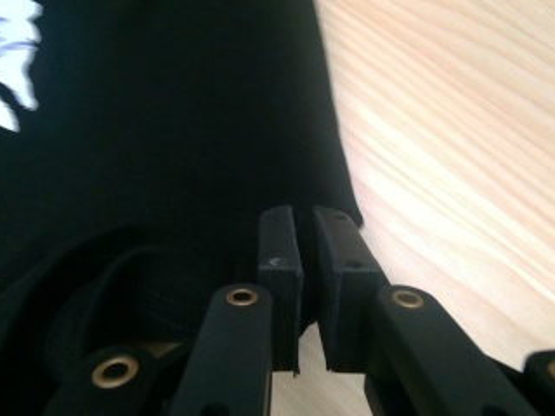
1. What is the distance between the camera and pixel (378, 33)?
17.7 centimetres
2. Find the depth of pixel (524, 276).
14.9 centimetres
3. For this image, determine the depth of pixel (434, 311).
6.7 centimetres
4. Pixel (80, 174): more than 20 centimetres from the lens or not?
no
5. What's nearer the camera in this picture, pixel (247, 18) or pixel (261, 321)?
pixel (261, 321)
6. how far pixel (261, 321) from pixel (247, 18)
15.2 centimetres
